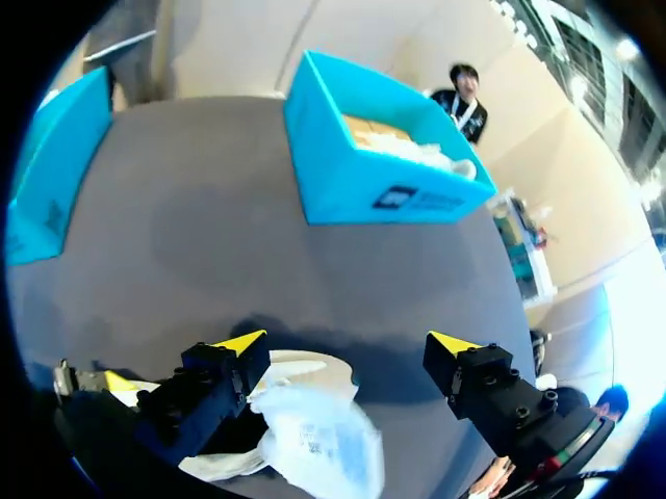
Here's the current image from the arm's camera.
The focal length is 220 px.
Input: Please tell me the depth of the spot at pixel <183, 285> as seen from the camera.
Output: The spot at pixel <183, 285> sits 19.3 centimetres from the camera.
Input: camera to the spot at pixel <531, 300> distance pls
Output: In this image, the depth of the spot at pixel <531, 300> is roughly 103.2 centimetres.
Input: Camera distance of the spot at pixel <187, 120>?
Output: Looking through the camera, the spot at pixel <187, 120> is about 25.8 centimetres away.
